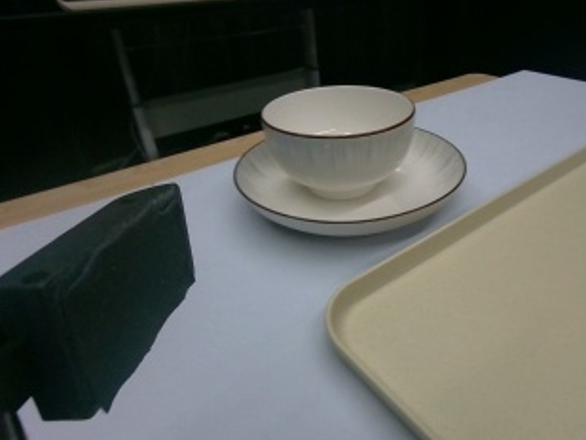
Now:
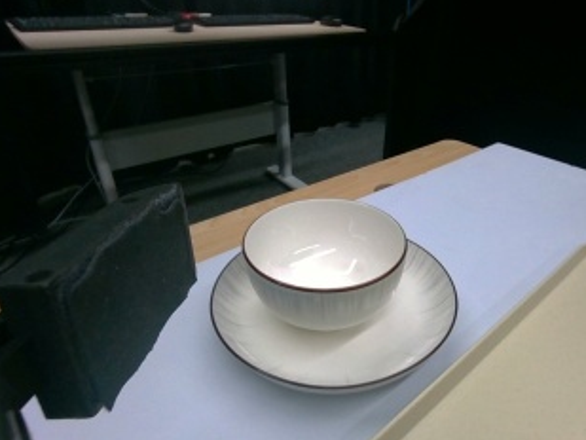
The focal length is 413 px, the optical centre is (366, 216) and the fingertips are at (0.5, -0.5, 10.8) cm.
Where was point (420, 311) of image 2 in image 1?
[430, 186]
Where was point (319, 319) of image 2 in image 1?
[330, 168]
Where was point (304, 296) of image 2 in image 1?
[315, 145]
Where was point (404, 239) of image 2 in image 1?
[413, 108]
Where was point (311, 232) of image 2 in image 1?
[327, 109]
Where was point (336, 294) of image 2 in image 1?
[344, 141]
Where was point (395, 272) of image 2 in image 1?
[401, 127]
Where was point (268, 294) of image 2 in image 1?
[284, 150]
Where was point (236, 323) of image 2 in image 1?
[260, 194]
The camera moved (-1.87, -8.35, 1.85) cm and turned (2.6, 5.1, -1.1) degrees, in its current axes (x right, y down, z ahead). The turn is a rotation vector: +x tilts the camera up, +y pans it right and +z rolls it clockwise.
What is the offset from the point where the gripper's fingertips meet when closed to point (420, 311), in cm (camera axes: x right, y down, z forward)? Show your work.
Match in image 1: (430, 186)
Lens distortion: small
Without the rotation = (430, 186) rotated by (-2.6, -5.1, 1.1) degrees = (393, 206)
Parallax in y = 206 − 311 = -105 px
Pixels from centre = 206 − 216 = -10 px
Depth = (focal length × move down − pixels from centre × move ahead) ÷ parallax = (413 × (-8.35) − (-10) × 1.85) ÷ (-105) = (-3448.55 − (-18.5)) ÷ (-105) = -3430.05 ÷ (-105) = 32.7 cm
Right of the camera = (x − centre x) × depth ÷ focal length = (420 − 366) × 32.7 ÷ 413 = 4.3 cm
Down from the camera = (y − centre y) × depth ÷ focal length = (311 − 216) × 32.7 ÷ 413 = 7.5 cm
Offset = (right, down, depth) − fingertips = (4.3, 7.5, 32.7) − (0.5, -0.5, 10.8) = (3.8, 8.0, 21.9) cm
Between the fingers? no
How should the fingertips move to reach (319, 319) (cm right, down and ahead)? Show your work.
Match in image 1: (330, 168)
Lens distortion: small
Without the rotation = (330, 168) rotated by (-2.6, -5.1, 1.1) degrees = (294, 185)
Parallax in y = 185 − 319 = -134 px
Pixels from centre = 185 − 216 = -31 px
Depth = (focal length × move down − pixels from centre × move ahead) ÷ parallax = (413 × (-8.35) − (-31) × 1.85) ÷ (-134) = (-3448.55 − (-57.35)) ÷ (-134) = -3391.2 ÷ (-134) = 25.3 cm
Right of the camera = (x − centre x) × depth ÷ focal length = (319 − 366) × 25.3 ÷ 413 = -2.9 cm
Down from the camera = (y − centre y) × depth ÷ focal length = (319 − 216) × 25.3 ÷ 413 = 6.3 cm
Offset = (right, down, depth) − fingertips = (-2.9, 6.3, 25.3) − (0.5, -0.5, 10.8) = (-3.4, 6.8, 14.5) cm
Between the fingers? no
